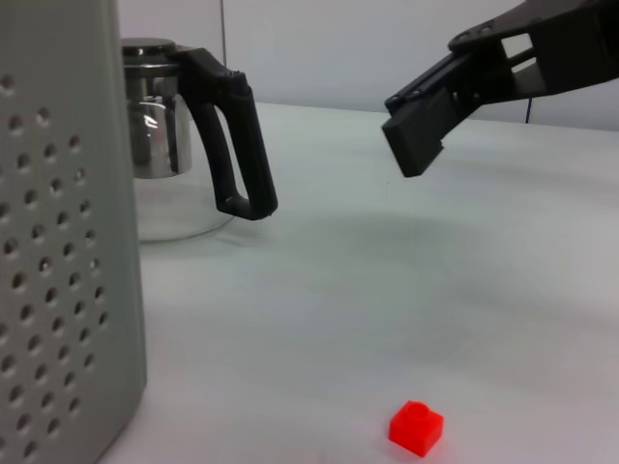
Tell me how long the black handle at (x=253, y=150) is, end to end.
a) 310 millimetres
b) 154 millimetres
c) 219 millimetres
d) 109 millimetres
d
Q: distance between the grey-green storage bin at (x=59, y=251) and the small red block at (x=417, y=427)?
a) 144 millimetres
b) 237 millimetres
a
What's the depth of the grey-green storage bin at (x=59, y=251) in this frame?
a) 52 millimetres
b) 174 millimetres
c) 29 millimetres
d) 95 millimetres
b
